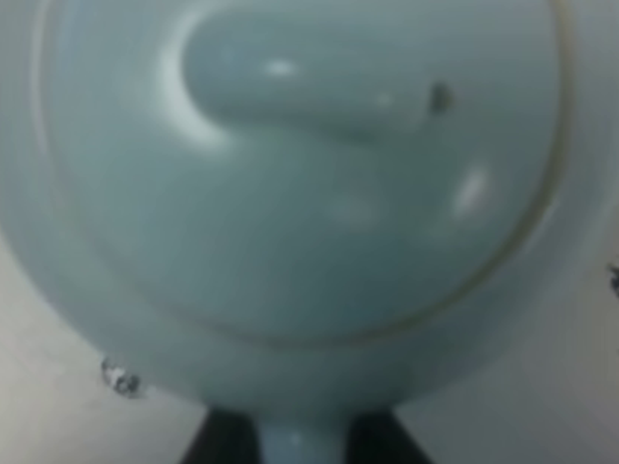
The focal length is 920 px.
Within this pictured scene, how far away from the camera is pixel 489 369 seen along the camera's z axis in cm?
19.8

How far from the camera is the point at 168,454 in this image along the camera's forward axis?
190 mm

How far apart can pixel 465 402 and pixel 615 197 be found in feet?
0.178

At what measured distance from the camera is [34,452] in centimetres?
18.7

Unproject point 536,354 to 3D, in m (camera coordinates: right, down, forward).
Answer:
(0.048, 0.026, 0.200)

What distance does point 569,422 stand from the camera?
0.656ft

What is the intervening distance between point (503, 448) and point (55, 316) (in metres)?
0.097

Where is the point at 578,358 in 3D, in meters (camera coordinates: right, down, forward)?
(0.056, 0.027, 0.201)

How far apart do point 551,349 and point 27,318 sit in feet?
0.359

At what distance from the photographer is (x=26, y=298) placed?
188 mm

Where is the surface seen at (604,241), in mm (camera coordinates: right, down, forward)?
(63, 2, 203)

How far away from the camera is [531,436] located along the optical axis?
199 mm

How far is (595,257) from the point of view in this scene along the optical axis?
20.2cm

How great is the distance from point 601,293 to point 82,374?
110 mm

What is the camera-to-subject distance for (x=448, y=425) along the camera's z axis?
197 millimetres

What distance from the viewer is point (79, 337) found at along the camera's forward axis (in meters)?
0.189
